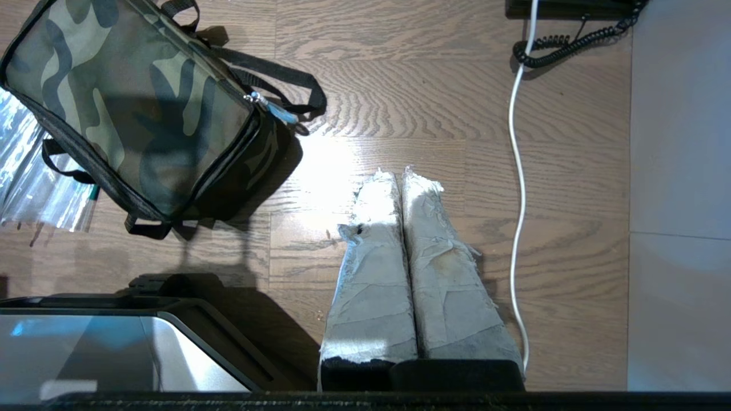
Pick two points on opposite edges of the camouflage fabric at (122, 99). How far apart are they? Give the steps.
Real size ≈ 18.7 cm
Edges: (88, 141), (180, 31)
Apparent size = sqrt((180 - 88)^2 + (141 - 31)^2) = 143 px
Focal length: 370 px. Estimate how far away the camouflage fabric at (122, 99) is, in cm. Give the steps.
Depth = focal length * real size / apparent size = 370 * 18.7 / 143 = 48.4 cm
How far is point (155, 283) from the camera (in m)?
0.532
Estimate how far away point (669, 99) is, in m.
0.540
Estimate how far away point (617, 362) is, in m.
0.632
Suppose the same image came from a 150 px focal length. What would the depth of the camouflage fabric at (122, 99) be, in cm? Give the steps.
Depth = focal length * real size / apparent size = 150 * 18.7 / 143 = 19.6 cm
